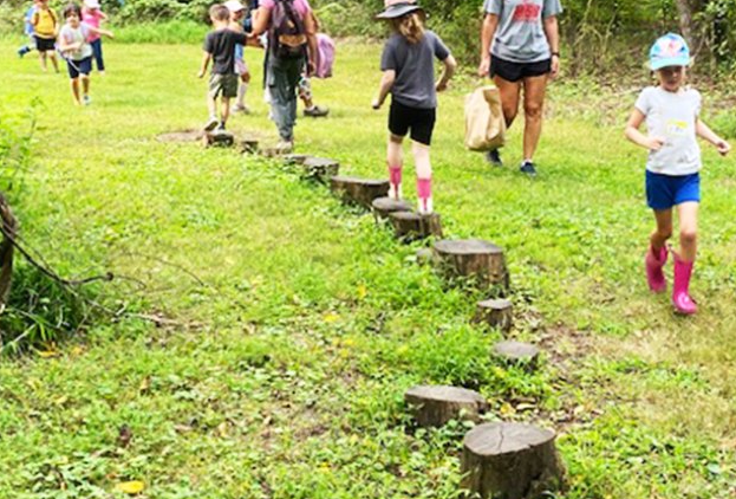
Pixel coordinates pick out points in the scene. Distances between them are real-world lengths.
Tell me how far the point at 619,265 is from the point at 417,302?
5.45ft

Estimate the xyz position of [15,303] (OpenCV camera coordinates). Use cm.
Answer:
(-183, 28, 491)

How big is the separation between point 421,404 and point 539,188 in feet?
14.5

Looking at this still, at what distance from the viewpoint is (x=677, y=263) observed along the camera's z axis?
5331mm

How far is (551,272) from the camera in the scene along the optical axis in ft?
19.8

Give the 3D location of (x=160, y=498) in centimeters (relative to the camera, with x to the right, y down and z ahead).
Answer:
(-77, 92, 348)

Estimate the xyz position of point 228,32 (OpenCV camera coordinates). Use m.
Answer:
(-1.54, -2.41, 10.29)

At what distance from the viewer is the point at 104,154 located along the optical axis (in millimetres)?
9215

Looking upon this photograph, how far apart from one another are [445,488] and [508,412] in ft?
2.66

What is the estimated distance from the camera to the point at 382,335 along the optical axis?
16.2 ft

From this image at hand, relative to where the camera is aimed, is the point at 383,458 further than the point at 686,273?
No

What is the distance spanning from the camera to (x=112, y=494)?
3.52 metres

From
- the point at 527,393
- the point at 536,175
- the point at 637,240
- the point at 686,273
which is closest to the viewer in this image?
the point at 527,393

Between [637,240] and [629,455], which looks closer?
[629,455]

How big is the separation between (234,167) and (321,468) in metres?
5.12

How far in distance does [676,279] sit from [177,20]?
2221 cm

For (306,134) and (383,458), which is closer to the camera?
(383,458)

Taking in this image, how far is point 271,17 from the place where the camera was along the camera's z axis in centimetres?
886

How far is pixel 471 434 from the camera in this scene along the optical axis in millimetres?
3487

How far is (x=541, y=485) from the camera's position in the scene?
3410 mm

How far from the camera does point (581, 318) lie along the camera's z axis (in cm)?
534

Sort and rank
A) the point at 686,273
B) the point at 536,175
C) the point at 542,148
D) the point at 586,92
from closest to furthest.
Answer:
the point at 686,273 < the point at 536,175 < the point at 542,148 < the point at 586,92

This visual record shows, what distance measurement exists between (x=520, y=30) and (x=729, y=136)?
4.33m
